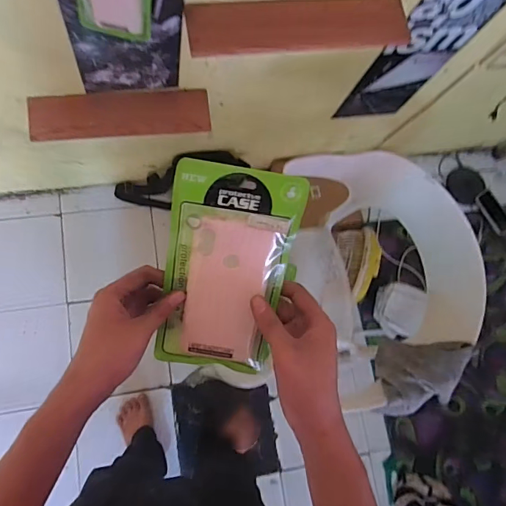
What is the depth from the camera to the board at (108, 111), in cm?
96.8
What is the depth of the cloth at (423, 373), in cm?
76.2
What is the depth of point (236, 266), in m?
0.393
